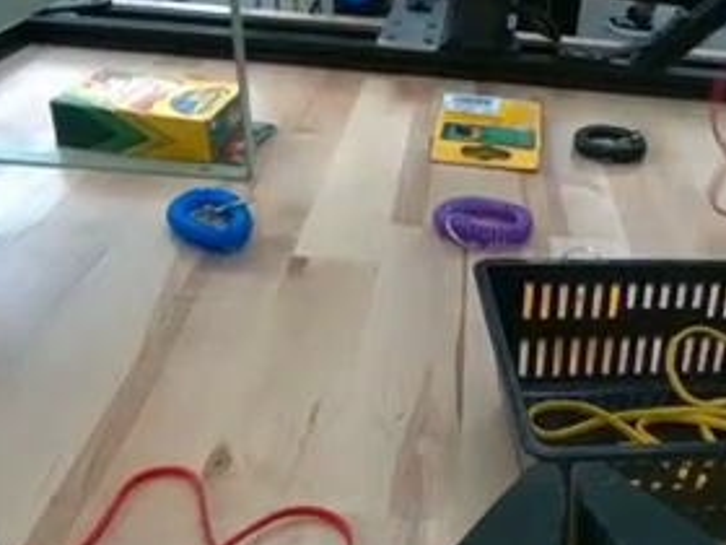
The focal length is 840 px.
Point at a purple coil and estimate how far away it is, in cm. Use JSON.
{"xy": [475, 221], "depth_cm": 46.4}
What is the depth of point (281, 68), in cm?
68.7
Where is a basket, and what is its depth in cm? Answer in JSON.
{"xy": [584, 317], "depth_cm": 33.6}
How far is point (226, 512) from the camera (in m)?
0.276
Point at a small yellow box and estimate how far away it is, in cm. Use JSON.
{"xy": [130, 115], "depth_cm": 50.4}
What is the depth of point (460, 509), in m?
0.287
